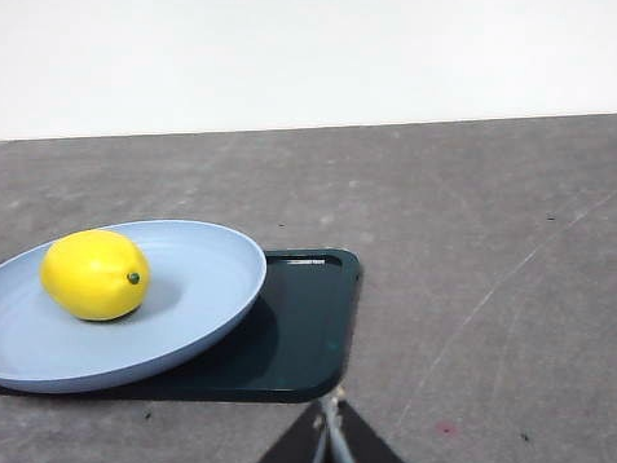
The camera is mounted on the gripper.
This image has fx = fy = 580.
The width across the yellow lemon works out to 7 cm.
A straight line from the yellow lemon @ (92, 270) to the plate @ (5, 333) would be 8 cm long.
